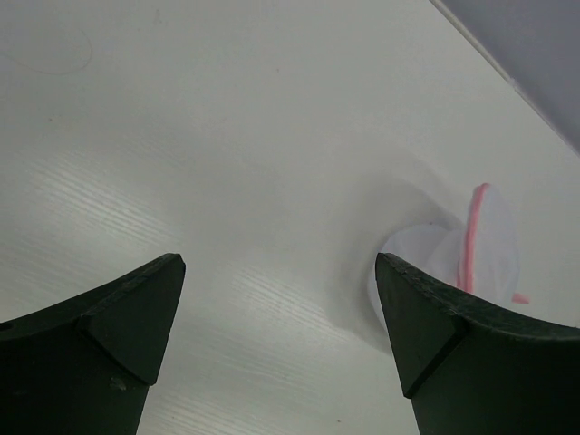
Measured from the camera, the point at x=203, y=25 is thirty-two centimetres away.
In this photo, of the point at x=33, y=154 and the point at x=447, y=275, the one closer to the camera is the point at x=33, y=154.
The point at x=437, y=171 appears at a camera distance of forty-four centimetres.
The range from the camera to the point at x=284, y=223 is thirty-four centimetres.
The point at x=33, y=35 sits twenty-six centimetres from the camera.
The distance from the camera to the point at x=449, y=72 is forty-seven centimetres.
